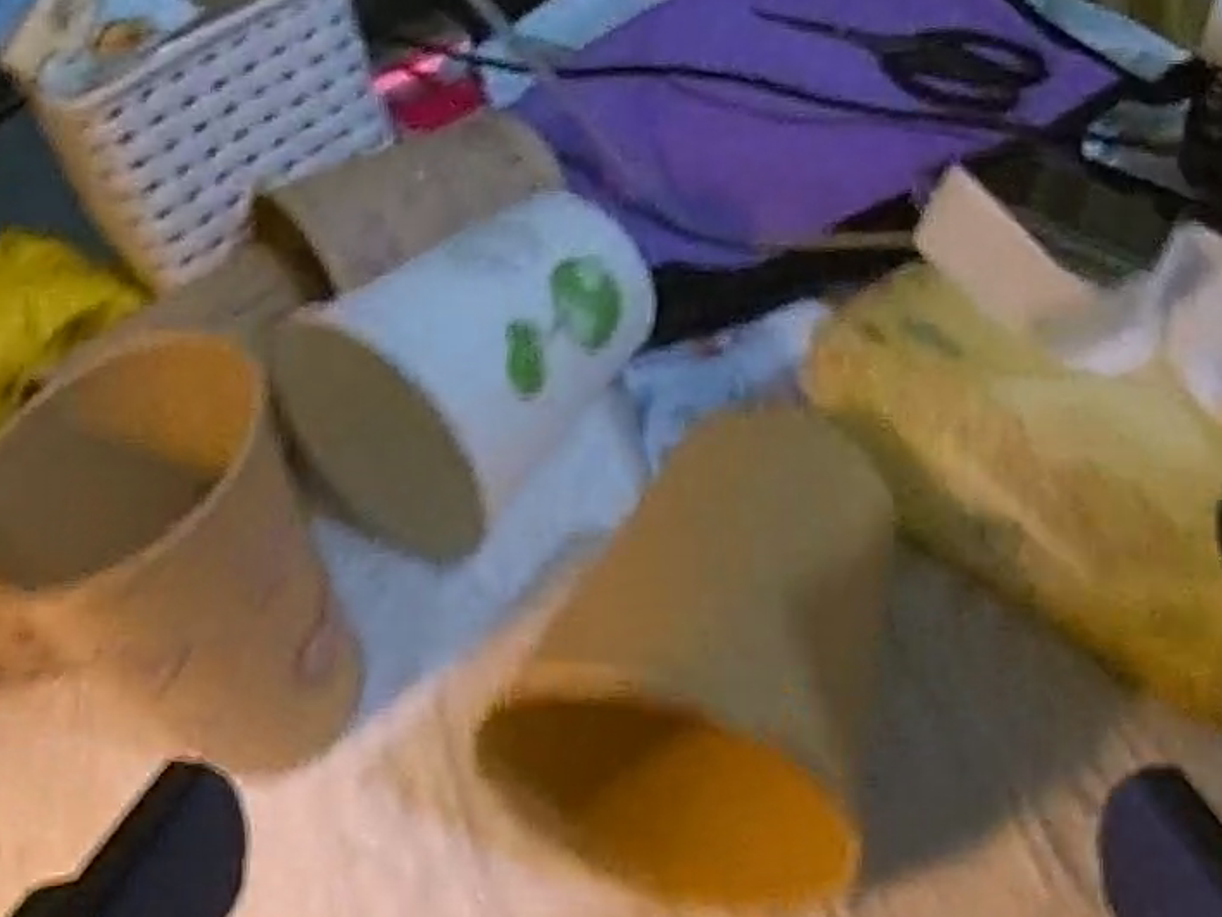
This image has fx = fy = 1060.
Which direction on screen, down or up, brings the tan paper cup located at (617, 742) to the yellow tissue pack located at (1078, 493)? Up.
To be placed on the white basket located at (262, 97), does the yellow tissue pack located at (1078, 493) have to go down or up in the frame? Up.
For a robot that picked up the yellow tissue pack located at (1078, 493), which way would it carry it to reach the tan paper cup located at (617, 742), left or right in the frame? Left.
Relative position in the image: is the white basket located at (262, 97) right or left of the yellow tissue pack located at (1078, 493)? Left.
